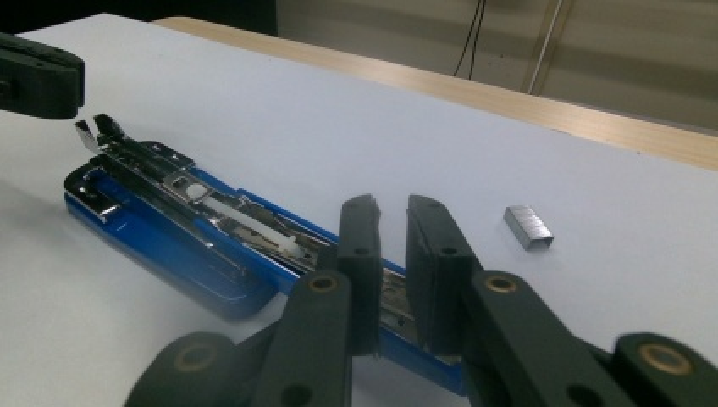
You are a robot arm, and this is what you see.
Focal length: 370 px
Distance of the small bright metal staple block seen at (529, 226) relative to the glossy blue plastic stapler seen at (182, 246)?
16.1 centimeters
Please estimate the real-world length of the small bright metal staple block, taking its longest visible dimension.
2.4 centimeters
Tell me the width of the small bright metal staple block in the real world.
1.5 centimeters
